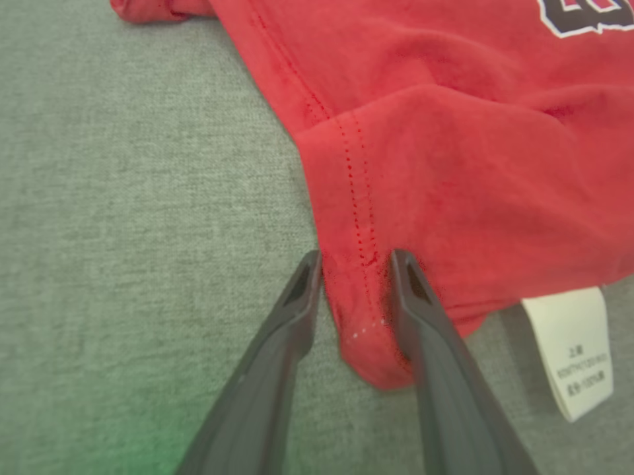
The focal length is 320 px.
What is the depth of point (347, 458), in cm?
8.1
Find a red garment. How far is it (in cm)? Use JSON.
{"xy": [533, 136], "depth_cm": 11.2}
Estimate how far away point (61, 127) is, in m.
0.102
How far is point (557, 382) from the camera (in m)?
0.082
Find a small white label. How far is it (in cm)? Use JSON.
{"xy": [568, 315], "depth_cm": 9.3}
